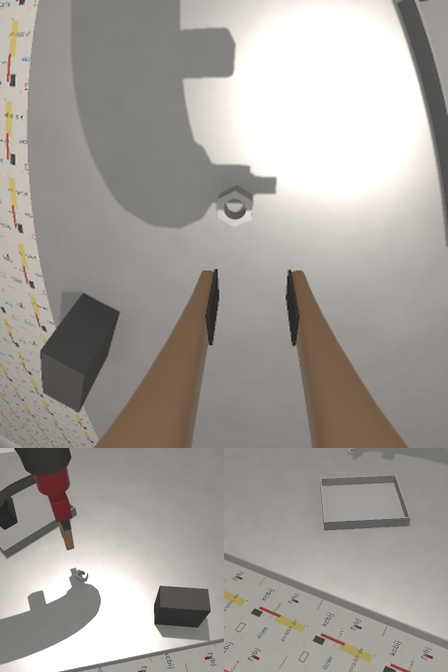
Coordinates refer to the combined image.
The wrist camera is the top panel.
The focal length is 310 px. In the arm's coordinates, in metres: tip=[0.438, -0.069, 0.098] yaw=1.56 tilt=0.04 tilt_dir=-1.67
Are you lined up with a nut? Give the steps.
Nut: at (232, 215)
Where the gripper would land: (259, 189)
Gap right in the image ≈ -0.020 m
Gap up in the image ≈ -0.019 m
Image right, in the arm's axes = (cos(yaw), sin(yaw)) = (cos(1.56), sin(1.56)) = (0.011, 1.000)
Image up, in the arm's axes = (-sin(yaw), cos(yaw)) = (-1.000, 0.011)
Move = gap right · image right + gap up · image up = -0.020 · (0.011, 1.000) + (-0.019) · (-1.000, 0.011) = (0.019, -0.020) m
Target = tip + move = (0.438, -0.069) + (0.019, -0.020) = (0.457, -0.089) m
Length of the move = √(0.019² + (-0.020)²) = 0.028 m
Lined up (within 0.02 m)? 0.028 ≥ 0.02, so no
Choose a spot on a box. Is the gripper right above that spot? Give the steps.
Box: at (78, 351)
Where the gripper would land: (259, 189)
Gap right in the image ≈ -0.157 m
Gap up in the image ≈ -0.134 m
Image right, in the arm's axes = (cos(yaw), sin(yaw)) = (cos(1.56), sin(1.56)) = (0.011, 1.000)
Image up, in the arm's axes = (-sin(yaw), cos(yaw)) = (-1.000, 0.011)
Move = gap right · image right + gap up · image up = -0.157 · (0.011, 1.000) + (-0.134) · (-1.000, 0.011) = (0.132, -0.158) m
Target = tip + move = (0.438, -0.069) + (0.132, -0.158) = (0.570, -0.227) m
Length of the move = √(0.132² + (-0.158)²) = 0.206 m
Lined up (within 0.02 m)? 0.206 ≥ 0.02, so no
